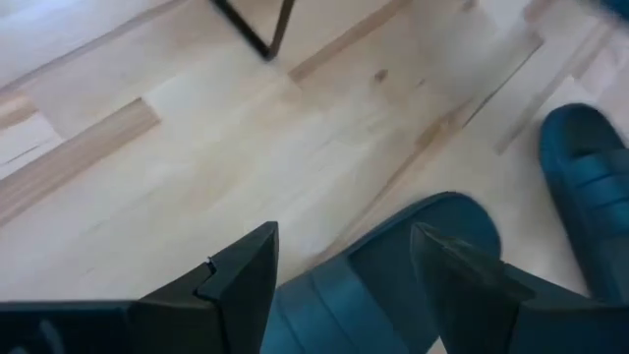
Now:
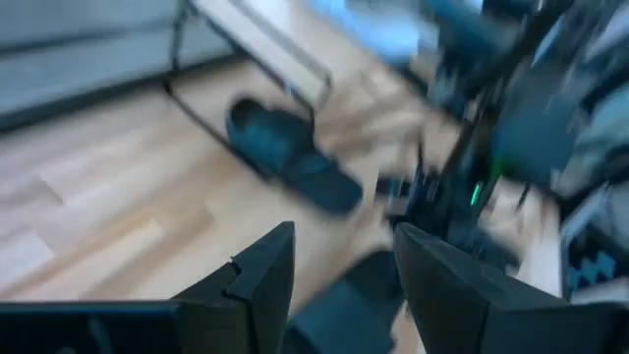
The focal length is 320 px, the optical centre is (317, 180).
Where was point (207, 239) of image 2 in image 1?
[132, 158]
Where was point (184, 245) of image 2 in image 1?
[89, 165]
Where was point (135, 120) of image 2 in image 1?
out of view
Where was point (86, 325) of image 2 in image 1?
on the gripper
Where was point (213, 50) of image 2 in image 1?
out of view
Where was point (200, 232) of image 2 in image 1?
[119, 145]
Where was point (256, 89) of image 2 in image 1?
out of view
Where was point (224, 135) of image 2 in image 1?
out of view
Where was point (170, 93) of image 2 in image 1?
out of view
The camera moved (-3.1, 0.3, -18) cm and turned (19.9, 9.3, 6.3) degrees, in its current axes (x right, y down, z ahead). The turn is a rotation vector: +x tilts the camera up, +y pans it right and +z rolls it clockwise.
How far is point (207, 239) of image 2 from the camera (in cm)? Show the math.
Match in image 1: (132, 158)
Lens distortion: small
Corrected for the turn = (132, 158) rotated by (-19.9, -9.3, -6.3) degrees = (47, 304)
Parallax in x = 47 − 207 = -160 px
Pixels from centre = 47 − 317 = -270 px
Depth = (focal length × move right − pixels from centre × move ahead) / parallax = (320 × (-3.1) − (-270) × (-18)) / (-160) = (-992 − 4860) / (-160) = -5852 / (-160) = 36.6 cm
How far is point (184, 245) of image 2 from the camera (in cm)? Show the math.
Match in image 1: (89, 165)
Lens distortion: small
Corrected for the turn = (89, 165) rotated by (-19.9, -9.3, -6.3) degrees = (-14, 321)
Parallax in x = -14 − 184 = -198 px
Pixels from centre = -14 − 317 = -331 px
Depth = (focal length × move right − pixels from centre × move ahead) / parallax = (320 × (-3.1) − (-331) × (-18)) / (-198) = (-992 − 5958) / (-198) = -6950 / (-198) = 35.1 cm
